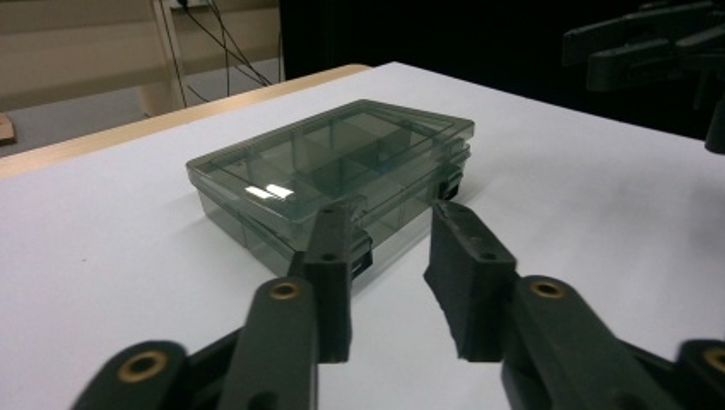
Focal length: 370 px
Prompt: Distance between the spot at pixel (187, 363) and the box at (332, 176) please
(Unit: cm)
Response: I get 24.2 centimetres.

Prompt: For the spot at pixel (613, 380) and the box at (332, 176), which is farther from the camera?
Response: the box at (332, 176)

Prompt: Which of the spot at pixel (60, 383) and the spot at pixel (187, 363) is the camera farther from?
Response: It would be the spot at pixel (60, 383).

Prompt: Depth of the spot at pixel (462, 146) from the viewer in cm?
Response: I'd estimate 30.9 centimetres.

